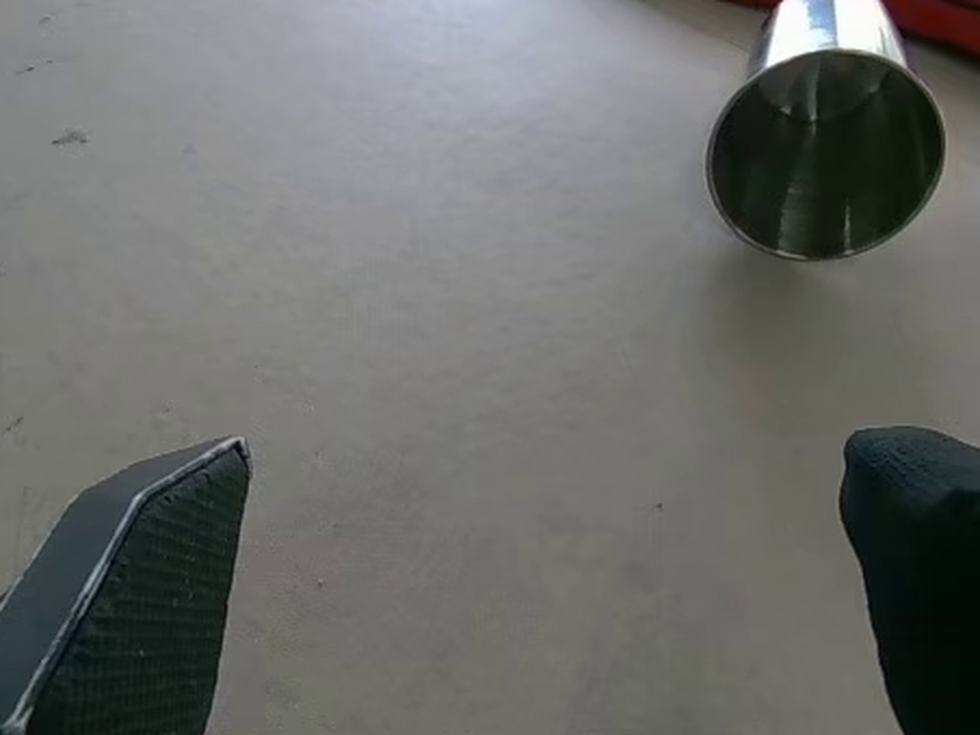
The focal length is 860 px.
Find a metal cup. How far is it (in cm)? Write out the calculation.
Pixel: (827, 148)
Opposite edges: (777, 254), (890, 23)
Apparent size = sqrt((890 - 777)**2 + (254 - 23)**2) = 257 px
True size ~ 7.0 cm
Depth = focal length * true size / apparent size = 860 * 7.0 / 257 = 23.4 cm
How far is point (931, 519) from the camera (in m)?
0.077
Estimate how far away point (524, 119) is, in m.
0.275
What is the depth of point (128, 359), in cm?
19.0
